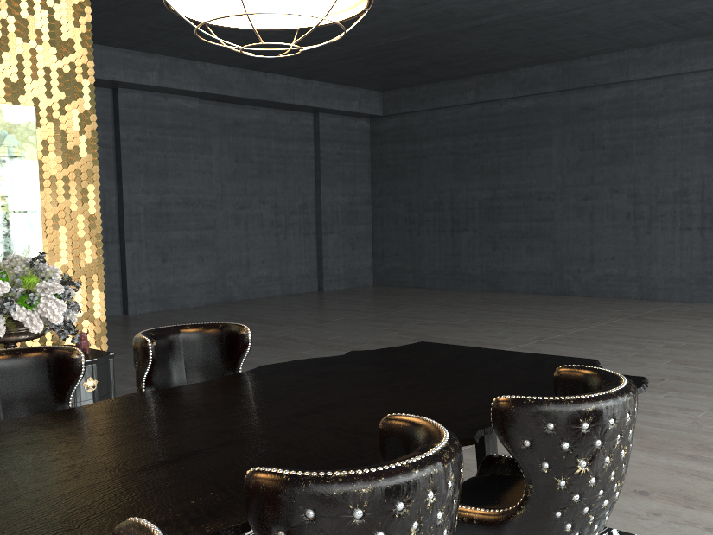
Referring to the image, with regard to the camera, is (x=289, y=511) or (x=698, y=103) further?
(x=698, y=103)

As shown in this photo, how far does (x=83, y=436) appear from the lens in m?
2.18

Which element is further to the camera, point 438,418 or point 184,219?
point 184,219

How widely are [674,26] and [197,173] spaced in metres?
8.26

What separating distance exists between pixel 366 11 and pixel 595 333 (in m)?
8.27

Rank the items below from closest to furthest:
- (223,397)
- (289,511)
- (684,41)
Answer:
(289,511) < (223,397) < (684,41)

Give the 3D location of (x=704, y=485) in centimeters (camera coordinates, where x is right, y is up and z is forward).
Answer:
(195, -122, 430)

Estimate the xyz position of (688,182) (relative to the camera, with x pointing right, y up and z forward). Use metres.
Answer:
(5.56, 1.42, 12.98)

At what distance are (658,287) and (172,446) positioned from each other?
41.7 feet

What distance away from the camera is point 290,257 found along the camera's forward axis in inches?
631

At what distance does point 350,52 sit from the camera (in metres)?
12.9

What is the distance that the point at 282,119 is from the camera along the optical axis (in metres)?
15.7

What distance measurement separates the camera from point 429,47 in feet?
41.9

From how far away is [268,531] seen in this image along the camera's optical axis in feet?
4.28

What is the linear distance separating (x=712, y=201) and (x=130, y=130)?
977 centimetres

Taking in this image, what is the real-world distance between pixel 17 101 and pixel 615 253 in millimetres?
11319

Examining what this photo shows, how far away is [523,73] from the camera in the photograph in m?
14.7

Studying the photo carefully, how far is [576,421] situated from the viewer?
1.78m

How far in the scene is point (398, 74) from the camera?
593 inches

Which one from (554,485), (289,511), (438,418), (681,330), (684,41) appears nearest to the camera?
(289,511)

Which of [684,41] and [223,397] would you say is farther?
[684,41]

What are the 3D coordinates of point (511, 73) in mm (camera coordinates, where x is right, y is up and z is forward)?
(2973, 3737, 14877)

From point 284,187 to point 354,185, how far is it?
1.99 meters
